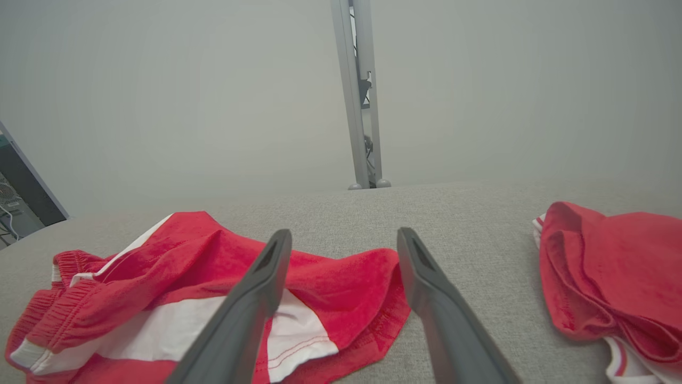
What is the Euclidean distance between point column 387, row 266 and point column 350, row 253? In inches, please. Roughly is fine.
4 inches
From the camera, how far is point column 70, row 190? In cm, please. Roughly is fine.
78 centimetres
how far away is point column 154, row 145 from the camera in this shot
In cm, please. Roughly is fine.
69 centimetres
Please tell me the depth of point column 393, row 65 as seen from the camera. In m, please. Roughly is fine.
0.56 metres
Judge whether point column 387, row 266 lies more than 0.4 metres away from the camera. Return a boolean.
False
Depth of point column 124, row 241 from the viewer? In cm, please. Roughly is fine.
35 centimetres
